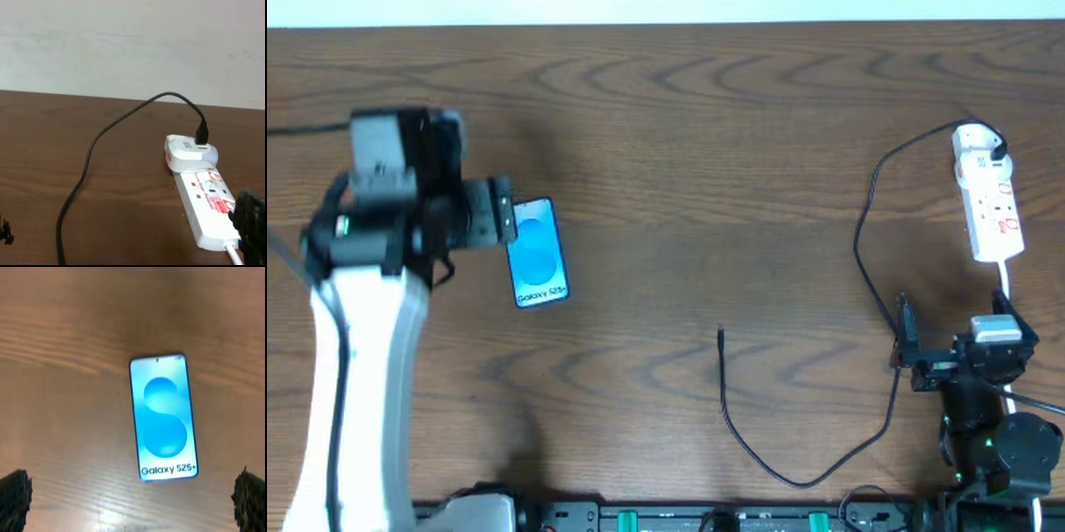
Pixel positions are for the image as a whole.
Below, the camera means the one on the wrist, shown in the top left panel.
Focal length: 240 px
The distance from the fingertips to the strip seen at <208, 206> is 240 mm.
